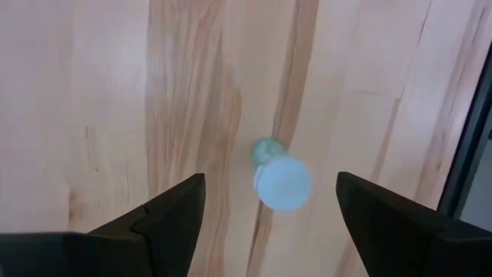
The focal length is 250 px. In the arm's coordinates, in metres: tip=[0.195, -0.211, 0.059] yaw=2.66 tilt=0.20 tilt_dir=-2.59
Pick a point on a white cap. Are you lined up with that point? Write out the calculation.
White cap: at (282, 180)
Going straight down, the gripper lands at: (267, 176)
Gap right in the image ~ 0.008 m
Gap up in the image ~ -0.002 m
Image right, in the arm's axes = (cos(yaw), sin(yaw)) = (cos(2.66), sin(2.66)) = (-0.886, 0.463)
Image up, in the arm's axes = (-sin(yaw), cos(yaw)) = (-0.463, -0.886)
Move = gap right * image right + gap up * image up = 0.008 * (-0.886, 0.463) + (-0.002) * (-0.463, -0.886) = (-0.006, 0.005) m
Target = tip + move = (0.195, -0.211) + (-0.006, 0.005) = (0.189, -0.206) m
Length of the move = sqrt((-0.006)**2 + 0.005**2) = 0.008 m
Lined up (within 0.02 m)? 0.008 < 0.02, so yes
